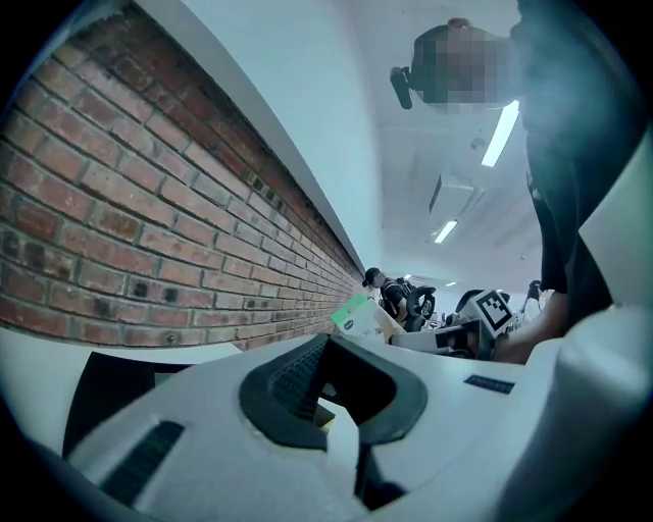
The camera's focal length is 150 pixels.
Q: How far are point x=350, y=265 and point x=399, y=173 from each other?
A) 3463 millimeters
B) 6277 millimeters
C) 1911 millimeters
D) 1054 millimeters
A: C
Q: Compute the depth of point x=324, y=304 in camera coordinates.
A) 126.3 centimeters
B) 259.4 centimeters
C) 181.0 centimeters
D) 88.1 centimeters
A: A
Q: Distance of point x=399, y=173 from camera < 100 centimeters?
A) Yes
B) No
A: B
